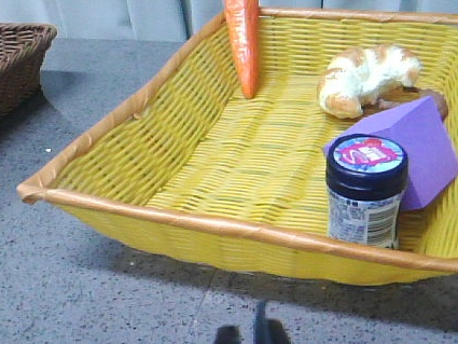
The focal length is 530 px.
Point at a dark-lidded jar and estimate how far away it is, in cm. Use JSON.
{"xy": [365, 189], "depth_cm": 30.4}
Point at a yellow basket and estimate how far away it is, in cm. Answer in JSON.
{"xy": [224, 167], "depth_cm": 46.7}
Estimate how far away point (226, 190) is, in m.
0.438
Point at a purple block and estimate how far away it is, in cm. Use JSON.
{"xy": [417, 151], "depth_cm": 35.3}
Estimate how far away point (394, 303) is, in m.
0.336
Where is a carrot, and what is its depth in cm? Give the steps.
Pixel: (243, 28)
Edge pixels: (228, 36), (259, 34)
Apparent size = √((259 − 228)² + (36 − 34)²) = 31 px
Physical size ≈ 3.4 cm
Distance from the camera = focal length × physical size / apparent size = 530 × 3.4 / 31 = 58.1 cm
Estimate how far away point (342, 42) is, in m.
0.586
